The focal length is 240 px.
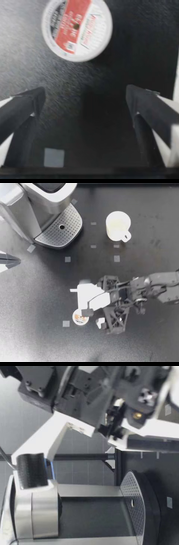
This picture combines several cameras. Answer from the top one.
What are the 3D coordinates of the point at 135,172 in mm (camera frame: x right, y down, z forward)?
(12, 21, 60)

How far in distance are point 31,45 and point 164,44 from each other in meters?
0.116

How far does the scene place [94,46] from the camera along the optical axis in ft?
0.562

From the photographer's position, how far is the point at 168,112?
0.081 m

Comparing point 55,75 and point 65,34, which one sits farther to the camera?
point 55,75

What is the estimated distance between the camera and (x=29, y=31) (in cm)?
21.1

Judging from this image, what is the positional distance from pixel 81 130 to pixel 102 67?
0.201 feet

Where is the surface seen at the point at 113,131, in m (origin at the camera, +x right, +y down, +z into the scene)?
(0.022, 0.039, 0.219)

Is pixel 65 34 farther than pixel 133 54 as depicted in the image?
No

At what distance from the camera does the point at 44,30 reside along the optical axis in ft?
0.565

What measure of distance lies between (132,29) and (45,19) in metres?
0.077

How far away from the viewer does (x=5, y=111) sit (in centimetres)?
8.2

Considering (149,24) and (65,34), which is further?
(149,24)

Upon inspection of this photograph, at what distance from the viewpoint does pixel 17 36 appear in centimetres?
21.2

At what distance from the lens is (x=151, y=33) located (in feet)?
0.674

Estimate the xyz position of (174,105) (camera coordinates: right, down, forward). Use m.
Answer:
(0.032, 0.006, 0.090)

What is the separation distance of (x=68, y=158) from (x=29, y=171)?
170 mm

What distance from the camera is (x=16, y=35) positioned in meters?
0.212

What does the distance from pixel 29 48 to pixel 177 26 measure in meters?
0.129

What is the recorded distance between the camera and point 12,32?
0.696 feet

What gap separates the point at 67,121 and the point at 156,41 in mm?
106
